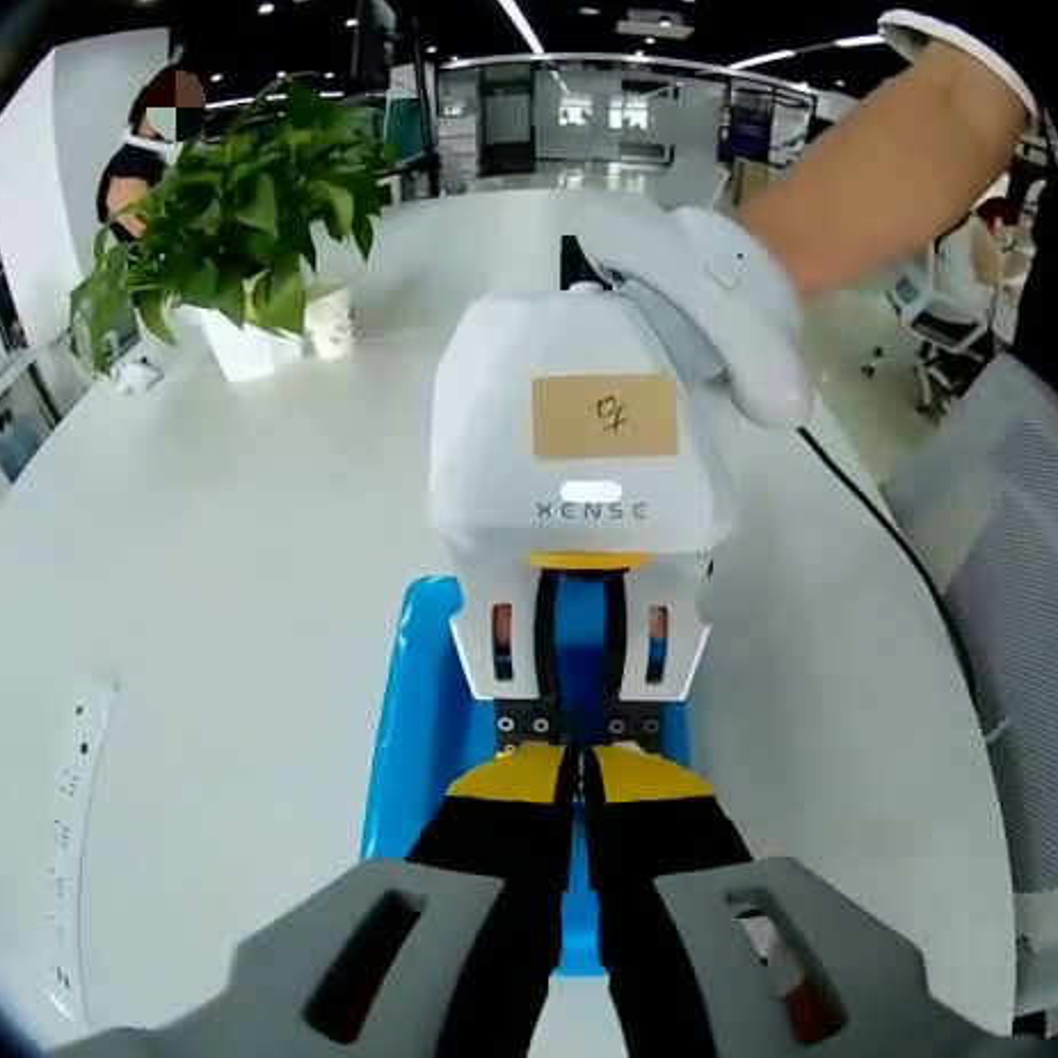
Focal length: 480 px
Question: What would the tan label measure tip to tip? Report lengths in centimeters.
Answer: 2.6

